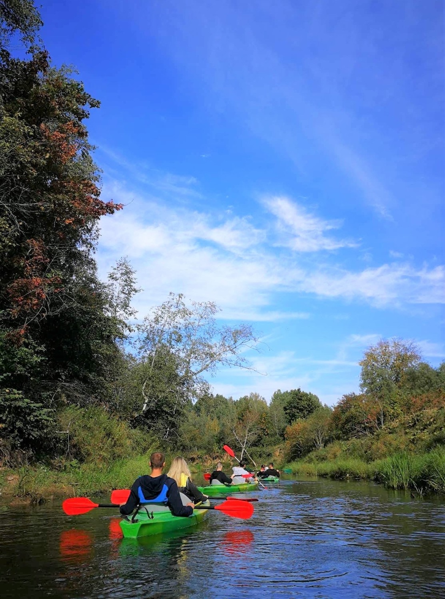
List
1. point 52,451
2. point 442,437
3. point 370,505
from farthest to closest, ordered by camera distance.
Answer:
point 442,437
point 52,451
point 370,505

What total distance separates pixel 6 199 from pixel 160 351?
43.9 ft

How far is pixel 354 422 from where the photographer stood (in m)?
33.2

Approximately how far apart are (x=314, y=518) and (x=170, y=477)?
335cm

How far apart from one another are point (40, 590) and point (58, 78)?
45.3 feet

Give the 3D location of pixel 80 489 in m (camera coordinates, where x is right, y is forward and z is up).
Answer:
(-4.31, 13.74, -5.77)

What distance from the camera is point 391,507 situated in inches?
434

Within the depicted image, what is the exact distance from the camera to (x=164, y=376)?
24172 mm

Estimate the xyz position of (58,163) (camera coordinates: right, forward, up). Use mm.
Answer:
(-5046, 13961, 4178)

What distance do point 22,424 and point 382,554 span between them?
1039 centimetres

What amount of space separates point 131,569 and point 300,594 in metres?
2.13

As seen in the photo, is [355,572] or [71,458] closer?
[355,572]

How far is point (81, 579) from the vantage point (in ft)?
16.4

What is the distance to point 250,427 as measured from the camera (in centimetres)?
5666

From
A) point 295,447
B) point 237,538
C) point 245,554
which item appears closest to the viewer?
point 245,554

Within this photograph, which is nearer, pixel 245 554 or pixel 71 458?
pixel 245 554

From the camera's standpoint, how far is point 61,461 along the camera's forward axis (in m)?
14.9

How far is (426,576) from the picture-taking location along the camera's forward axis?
5082 mm

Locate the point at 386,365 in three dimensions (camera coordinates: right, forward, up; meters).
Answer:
(15.27, 42.34, -6.22)

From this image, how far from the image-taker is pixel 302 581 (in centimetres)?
497

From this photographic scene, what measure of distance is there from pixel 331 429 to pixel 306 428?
4258mm

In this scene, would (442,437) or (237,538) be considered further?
(442,437)

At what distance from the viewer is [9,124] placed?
38.4 ft
